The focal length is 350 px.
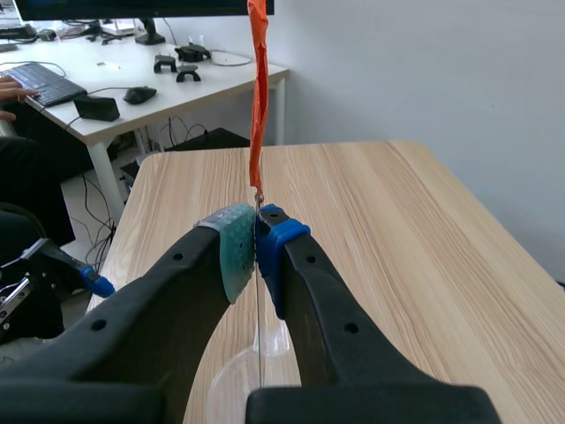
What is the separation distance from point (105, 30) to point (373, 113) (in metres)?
1.384

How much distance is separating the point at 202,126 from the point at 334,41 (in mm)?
801

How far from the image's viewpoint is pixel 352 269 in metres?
0.473

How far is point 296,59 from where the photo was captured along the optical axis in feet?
3.790

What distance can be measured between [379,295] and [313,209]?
0.190 metres

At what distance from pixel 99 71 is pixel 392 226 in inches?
44.53

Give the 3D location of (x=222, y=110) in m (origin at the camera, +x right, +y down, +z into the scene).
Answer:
(-0.278, -0.423, 1.469)

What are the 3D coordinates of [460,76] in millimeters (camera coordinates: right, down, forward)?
(420, -327, 834)

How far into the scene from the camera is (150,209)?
572 mm

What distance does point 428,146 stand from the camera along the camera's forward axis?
972mm

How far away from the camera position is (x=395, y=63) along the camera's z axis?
3.046 ft

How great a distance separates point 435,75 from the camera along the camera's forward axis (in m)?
0.872

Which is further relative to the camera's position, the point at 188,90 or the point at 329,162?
the point at 188,90

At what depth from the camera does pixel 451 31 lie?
0.802 metres

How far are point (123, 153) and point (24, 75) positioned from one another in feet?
3.808

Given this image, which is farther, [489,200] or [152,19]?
[152,19]

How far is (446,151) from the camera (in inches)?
37.16

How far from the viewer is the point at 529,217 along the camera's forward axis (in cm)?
86.9

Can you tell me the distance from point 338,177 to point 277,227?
0.563 m

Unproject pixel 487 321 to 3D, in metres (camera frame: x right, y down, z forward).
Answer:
(0.240, 0.133, 0.410)

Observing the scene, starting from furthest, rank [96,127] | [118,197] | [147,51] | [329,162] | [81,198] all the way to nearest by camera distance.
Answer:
1. [81,198]
2. [147,51]
3. [118,197]
4. [96,127]
5. [329,162]

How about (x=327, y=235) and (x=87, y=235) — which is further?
(x=87, y=235)

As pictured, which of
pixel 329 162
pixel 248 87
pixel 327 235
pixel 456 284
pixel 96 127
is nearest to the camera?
pixel 456 284
